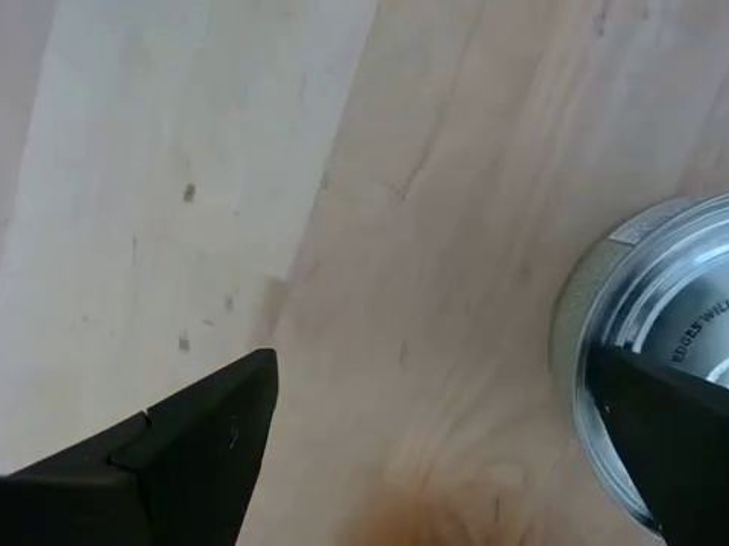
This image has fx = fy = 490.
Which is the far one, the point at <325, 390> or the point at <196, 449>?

point at <325, 390>

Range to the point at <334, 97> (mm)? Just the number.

143

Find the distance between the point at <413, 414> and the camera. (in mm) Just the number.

154

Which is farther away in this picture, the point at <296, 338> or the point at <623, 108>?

point at <296, 338>

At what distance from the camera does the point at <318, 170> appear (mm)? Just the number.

147

